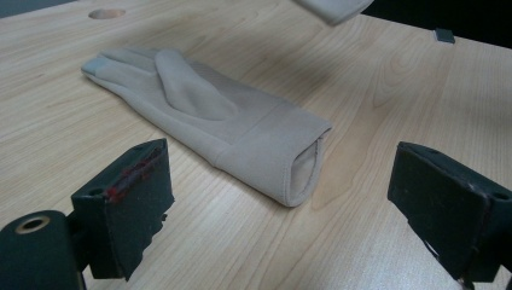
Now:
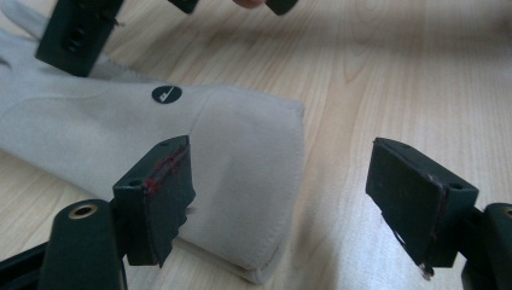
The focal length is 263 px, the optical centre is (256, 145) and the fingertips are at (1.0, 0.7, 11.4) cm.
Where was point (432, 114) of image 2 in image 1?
[440, 139]
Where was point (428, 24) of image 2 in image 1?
[448, 83]
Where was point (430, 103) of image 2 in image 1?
[439, 132]
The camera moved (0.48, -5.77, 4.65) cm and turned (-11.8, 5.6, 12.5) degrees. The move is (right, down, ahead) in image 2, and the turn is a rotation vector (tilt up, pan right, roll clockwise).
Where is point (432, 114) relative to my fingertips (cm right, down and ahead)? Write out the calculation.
Match in image 1: (440, 139)
Lens distortion: small
Without the rotation = (440, 139) rotated by (11.8, -5.6, -12.5) degrees = (399, 49)
Parallax in y = 49 - 114 = -65 px
Pixels from centre = 49 - 145 = -96 px
Depth = (focal length * move down - pixels from centre * move ahead) / parallax = (263 * (-5.77) - (-96) * 4.65) / (-65) = (-1517.51 - (-446.4)) / (-65) = -1071.11 / (-65) = 16.5 cm
Right of the camera ≈ 11.2 cm
Down from the camera ≈ -2.0 cm
Offset = (right, down, depth) - fingertips = (11.2, -2.0, 16.5) - (1.0, 0.7, 11.4) = (10.2, -2.7, 5.1) cm
If I closed now, would that point be between the fingertips? no
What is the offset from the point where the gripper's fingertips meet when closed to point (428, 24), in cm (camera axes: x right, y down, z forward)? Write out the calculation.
Match in image 1: (448, 83)
Lens distortion: small
Without the rotation = (448, 83) rotated by (11.8, -5.6, -12.5) degrees = (402, -11)
Parallax in y = -11 - 24 = -35 px
Pixels from centre = -11 - 145 = -156 px
Depth = (focal length * move down - pixels from centre * move ahead) / parallax = (263 * (-5.77) - (-156) * 4.65) / (-35) = (-1517.51 - (-725.4)) / (-35) = -792.11 / (-35) = 22.6 cm
Right of the camera ≈ 14.9 cm
Down from the camera ≈ -10.5 cm
Offset = (right, down, depth) - fingertips = (14.9, -10.5, 22.6) - (1.0, 0.7, 11.4) = (13.9, -11.2, 11.2) cm
If I closed now, would that point be between the fingertips? no
